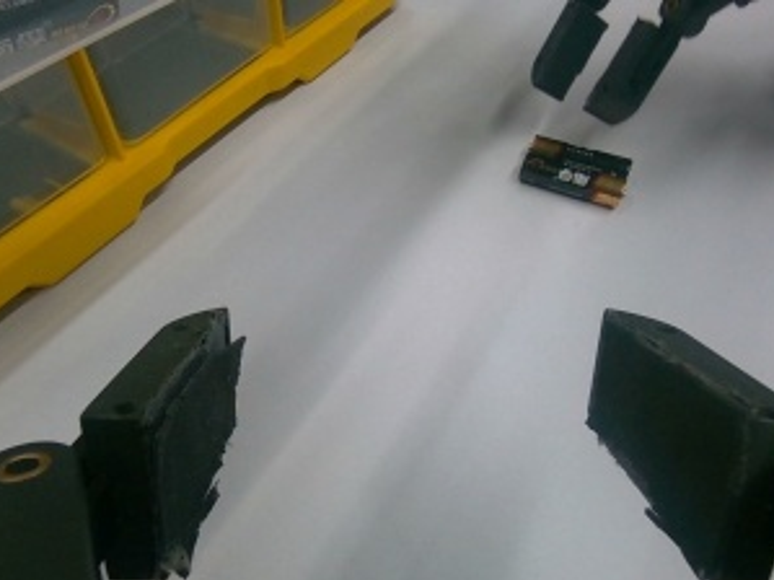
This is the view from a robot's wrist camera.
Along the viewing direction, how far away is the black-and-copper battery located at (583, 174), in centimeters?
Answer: 27.0
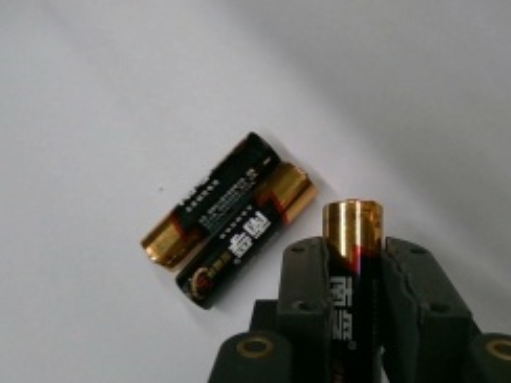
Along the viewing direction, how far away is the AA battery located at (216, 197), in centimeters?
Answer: 13.7
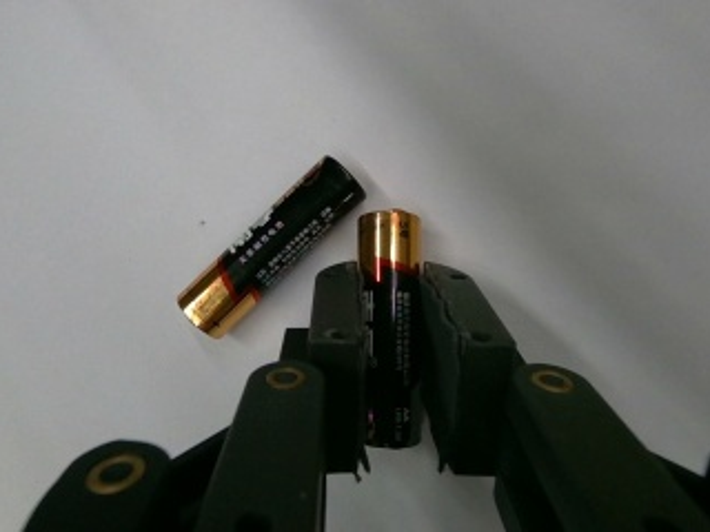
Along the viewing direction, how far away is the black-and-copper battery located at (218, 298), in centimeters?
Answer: 10.9
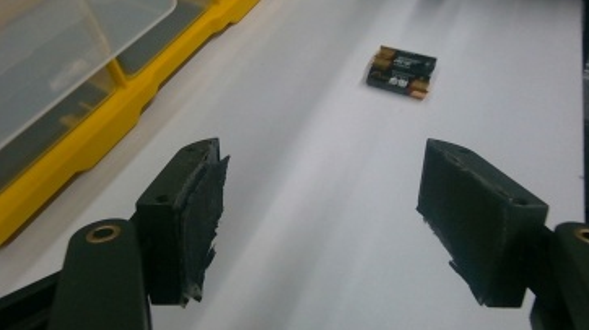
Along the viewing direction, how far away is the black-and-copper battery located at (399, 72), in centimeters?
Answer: 29.3
